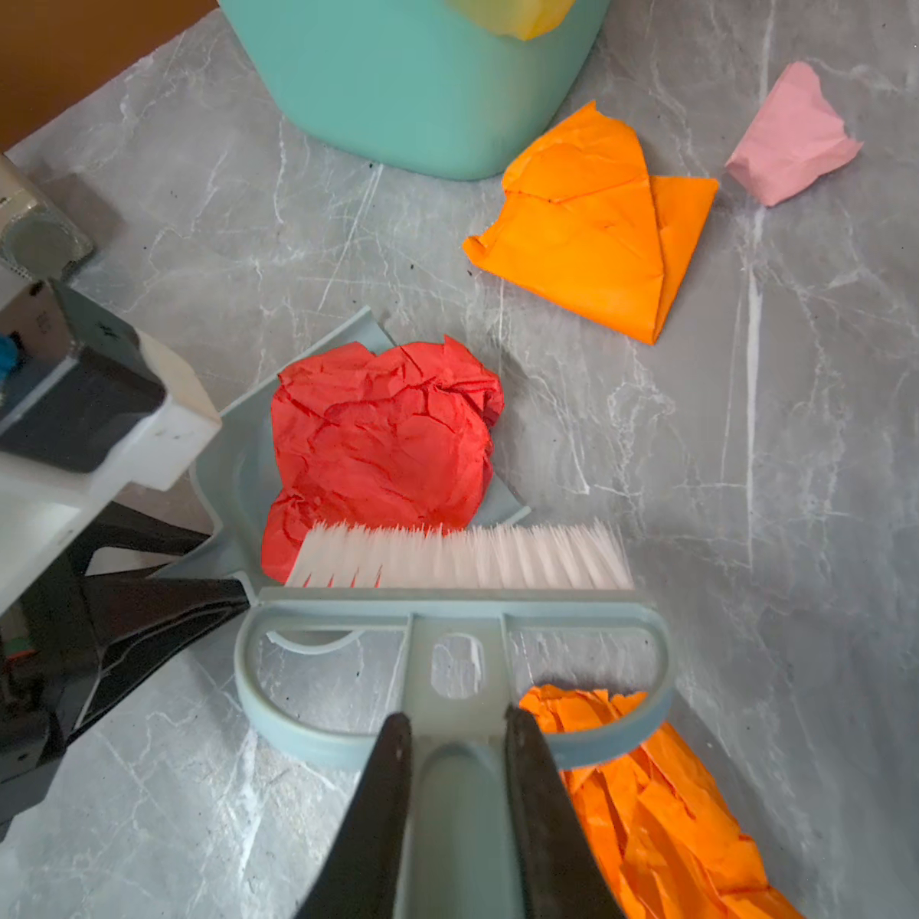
Across, is the small orange scrap at 591,237 bigger than 8 cm?
=> Yes.
depth of the small orange scrap at 591,237
In cm, please.
=> 24.6 cm.
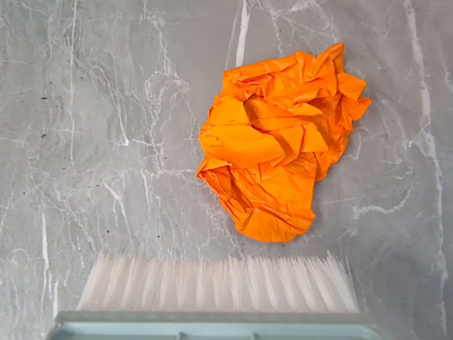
Across, is the orange paper scrap at 274,136 bigger than 3.6 cm?
=> Yes.
depth of the orange paper scrap at 274,136
In cm, please.
=> 25.2 cm.
